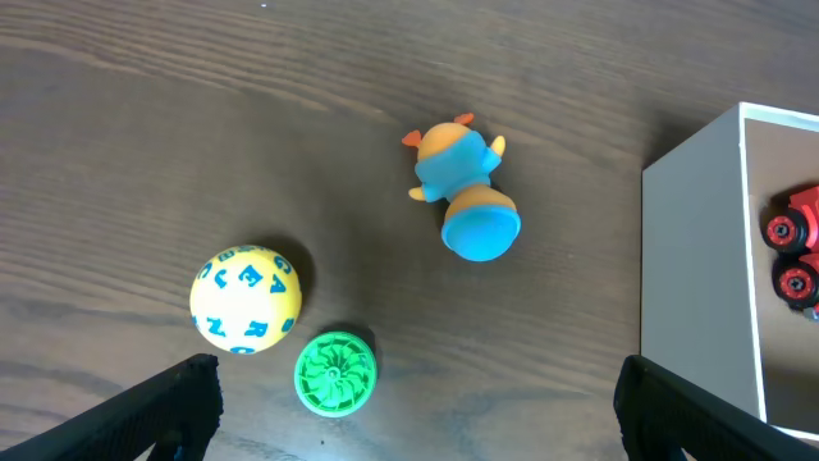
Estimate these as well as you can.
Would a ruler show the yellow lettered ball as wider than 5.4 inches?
no
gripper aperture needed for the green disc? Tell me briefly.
In reality, the green disc is 2.0 inches wide.
